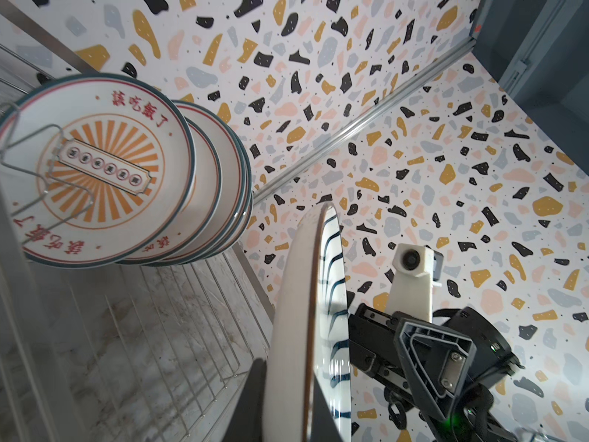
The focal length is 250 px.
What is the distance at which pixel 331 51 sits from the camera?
61.8cm

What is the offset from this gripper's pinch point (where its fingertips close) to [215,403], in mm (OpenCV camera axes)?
(-103, 179, 232)

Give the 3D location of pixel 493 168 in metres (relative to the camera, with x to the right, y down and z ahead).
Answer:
(0.595, -0.146, 0.795)

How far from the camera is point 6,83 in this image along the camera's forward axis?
0.290 metres

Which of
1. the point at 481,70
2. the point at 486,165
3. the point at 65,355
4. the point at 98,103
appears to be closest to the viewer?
the point at 65,355

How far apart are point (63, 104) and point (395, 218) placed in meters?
0.798

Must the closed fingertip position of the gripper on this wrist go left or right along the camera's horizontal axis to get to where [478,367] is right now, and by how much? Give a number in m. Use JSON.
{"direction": "right", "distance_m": 0.202}

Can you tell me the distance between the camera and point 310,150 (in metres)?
0.873

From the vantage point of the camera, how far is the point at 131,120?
244 millimetres

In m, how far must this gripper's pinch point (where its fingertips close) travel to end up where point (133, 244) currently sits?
0.181

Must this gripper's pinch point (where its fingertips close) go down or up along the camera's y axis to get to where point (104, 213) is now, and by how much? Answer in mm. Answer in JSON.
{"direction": "up", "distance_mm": 62}

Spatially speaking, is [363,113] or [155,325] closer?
[155,325]

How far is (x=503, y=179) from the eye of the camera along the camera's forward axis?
0.783m

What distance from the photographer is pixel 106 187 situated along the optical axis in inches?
8.76

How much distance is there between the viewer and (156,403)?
0.822 feet

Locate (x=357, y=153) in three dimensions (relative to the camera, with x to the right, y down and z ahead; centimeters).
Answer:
(21.2, -21.4, 87.8)

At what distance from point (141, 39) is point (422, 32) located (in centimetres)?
71.6

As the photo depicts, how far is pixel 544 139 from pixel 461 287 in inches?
19.04

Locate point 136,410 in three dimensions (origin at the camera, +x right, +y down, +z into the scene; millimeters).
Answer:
(-157, 175, 227)

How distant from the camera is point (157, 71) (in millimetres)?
447

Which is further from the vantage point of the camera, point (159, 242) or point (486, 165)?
point (486, 165)

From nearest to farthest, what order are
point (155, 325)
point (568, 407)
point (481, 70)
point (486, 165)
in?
point (155, 325) < point (568, 407) < point (486, 165) < point (481, 70)

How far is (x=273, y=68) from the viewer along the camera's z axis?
1.864 feet

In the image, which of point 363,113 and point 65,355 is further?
point 363,113

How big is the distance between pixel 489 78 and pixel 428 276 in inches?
35.07

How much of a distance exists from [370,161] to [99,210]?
796 mm

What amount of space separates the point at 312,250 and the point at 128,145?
0.790 ft
